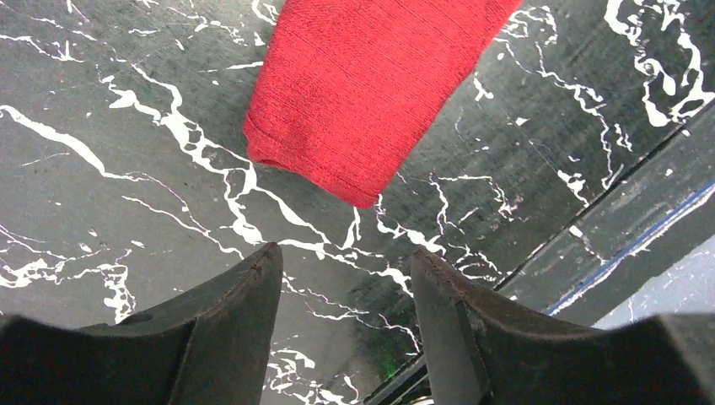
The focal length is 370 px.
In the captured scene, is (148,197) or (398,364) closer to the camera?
(148,197)

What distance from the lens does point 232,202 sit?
0.21 m

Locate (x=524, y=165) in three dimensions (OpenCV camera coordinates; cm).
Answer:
(11.3, -2.6, 23.6)

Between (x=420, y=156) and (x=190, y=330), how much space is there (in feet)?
0.58

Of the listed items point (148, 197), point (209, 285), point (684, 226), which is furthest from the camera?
point (684, 226)

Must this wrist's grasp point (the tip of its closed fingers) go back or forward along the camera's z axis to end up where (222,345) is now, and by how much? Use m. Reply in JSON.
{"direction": "back", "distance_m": 0.070}

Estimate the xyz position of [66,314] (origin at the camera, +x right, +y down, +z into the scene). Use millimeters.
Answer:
(-181, 69, 229)

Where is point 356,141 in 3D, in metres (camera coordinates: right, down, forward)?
(0.003, -0.032, 0.180)

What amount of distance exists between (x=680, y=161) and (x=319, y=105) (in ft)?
0.88

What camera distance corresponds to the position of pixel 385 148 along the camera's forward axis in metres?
0.18

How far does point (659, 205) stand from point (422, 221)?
7.64 inches

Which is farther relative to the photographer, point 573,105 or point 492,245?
point 492,245

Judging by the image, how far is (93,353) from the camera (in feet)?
0.15

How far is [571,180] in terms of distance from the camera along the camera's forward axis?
24.9 cm

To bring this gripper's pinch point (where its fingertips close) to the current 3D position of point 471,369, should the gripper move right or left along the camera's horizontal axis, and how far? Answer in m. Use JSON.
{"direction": "right", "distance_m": 0.027}

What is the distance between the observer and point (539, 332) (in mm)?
62

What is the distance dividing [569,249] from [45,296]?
1.198 ft

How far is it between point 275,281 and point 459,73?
12.9 cm

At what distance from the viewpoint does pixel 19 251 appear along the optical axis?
0.666 feet

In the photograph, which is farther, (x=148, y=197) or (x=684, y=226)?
(x=684, y=226)

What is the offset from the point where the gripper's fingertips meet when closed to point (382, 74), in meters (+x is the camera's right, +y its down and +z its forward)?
(0.017, -0.077, 0.015)

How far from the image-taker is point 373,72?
16.4 centimetres

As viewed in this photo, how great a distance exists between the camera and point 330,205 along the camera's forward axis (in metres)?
0.23

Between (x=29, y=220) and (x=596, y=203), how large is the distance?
0.36 meters

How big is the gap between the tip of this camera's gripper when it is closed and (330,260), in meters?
0.10

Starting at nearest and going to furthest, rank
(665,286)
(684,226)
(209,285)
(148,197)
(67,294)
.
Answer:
(209,285) → (148,197) → (67,294) → (684,226) → (665,286)

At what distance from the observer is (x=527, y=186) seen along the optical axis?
24.5 centimetres
